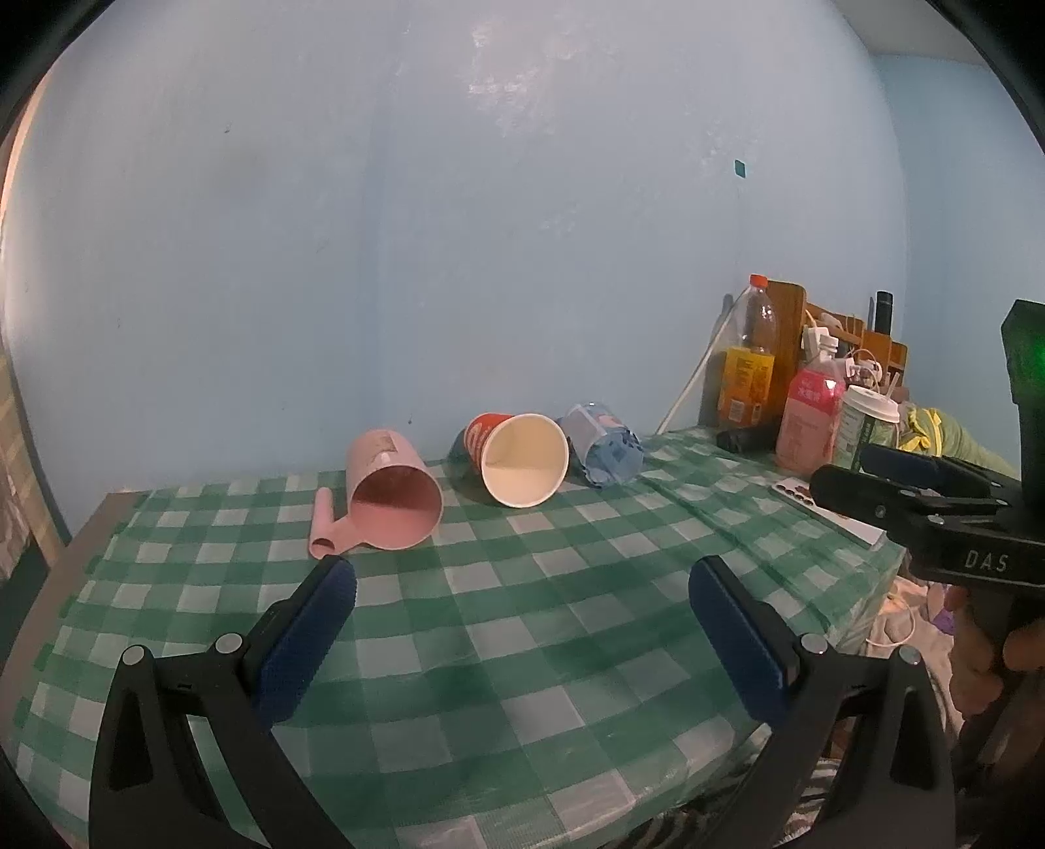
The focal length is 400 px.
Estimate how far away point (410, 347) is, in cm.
41.5
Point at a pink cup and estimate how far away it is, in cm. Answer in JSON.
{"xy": [393, 496], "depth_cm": 34.9}
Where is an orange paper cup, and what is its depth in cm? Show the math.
Pixel: (520, 455)
Opposite edges: (472, 461), (568, 459)
Size in pixels = sqrt((568 - 472)^2 + (461 - 459)^2) = 96 px
True size ≈ 9.2 cm
Depth = focal length * true size / size in pixels = 400 * 9.2 / 96 = 38.3 cm
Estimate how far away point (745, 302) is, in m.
0.589
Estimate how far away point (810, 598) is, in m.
0.240
